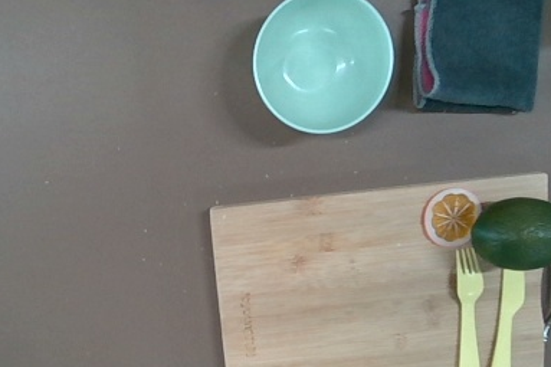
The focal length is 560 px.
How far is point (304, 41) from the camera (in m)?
0.503
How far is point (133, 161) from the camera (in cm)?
54.0
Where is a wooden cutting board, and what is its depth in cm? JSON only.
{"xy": [338, 304], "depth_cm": 55.6}
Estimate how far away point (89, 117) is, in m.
0.531
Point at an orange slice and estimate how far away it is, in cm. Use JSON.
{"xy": [449, 215], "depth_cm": 53.5}
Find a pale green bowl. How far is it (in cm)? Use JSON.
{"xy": [325, 49], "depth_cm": 50.7}
